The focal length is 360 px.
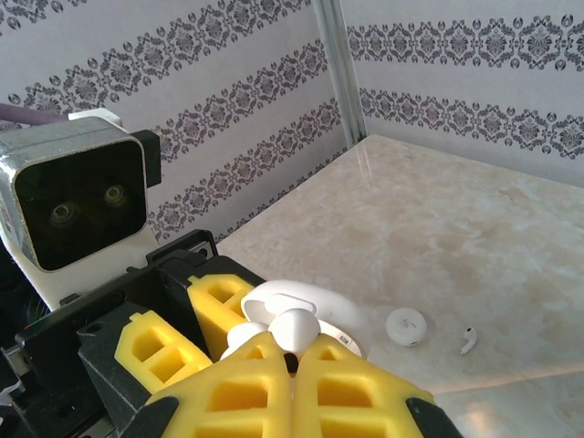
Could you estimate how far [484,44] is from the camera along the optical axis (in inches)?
21.55

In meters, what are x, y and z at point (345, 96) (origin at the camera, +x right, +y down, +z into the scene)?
(0.125, -0.297, 0.840)

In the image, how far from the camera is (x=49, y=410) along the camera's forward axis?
0.128 m

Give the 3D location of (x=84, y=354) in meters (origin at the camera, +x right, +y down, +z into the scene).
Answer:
(-0.065, 0.041, 0.112)

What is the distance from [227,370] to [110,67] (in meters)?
0.626

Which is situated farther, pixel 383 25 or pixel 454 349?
pixel 383 25

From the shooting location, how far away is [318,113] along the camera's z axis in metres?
0.833

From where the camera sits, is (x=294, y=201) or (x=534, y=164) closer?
(x=534, y=164)

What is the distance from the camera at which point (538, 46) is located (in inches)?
19.40

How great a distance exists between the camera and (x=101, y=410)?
0.460 ft

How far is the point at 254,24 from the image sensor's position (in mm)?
670

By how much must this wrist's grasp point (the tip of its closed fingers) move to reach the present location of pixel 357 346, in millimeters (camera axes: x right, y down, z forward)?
(17, -1, 5)

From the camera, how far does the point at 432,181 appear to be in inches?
25.89

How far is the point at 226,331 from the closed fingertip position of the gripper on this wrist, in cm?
4.6

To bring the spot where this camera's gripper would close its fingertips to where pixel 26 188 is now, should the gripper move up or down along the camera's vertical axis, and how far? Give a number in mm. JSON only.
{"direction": "up", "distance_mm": 45}

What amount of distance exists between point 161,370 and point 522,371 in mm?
408

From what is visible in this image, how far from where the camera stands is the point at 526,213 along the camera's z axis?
0.533m

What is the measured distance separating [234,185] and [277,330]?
27.90 inches

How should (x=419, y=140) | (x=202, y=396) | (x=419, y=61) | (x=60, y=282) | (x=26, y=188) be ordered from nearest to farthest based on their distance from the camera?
(x=202, y=396) < (x=26, y=188) < (x=60, y=282) < (x=419, y=61) < (x=419, y=140)

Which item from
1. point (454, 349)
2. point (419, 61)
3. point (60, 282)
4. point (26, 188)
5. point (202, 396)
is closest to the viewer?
point (202, 396)

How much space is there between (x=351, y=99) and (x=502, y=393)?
672mm

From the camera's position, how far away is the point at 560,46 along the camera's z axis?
0.472m

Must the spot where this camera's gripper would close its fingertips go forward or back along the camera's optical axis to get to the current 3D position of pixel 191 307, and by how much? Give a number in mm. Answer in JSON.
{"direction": "forward", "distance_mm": 50}

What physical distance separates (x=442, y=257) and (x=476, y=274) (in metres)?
0.053

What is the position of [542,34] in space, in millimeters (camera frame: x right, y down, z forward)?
(338, -255, 480)

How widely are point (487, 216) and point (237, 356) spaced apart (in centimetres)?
57.0
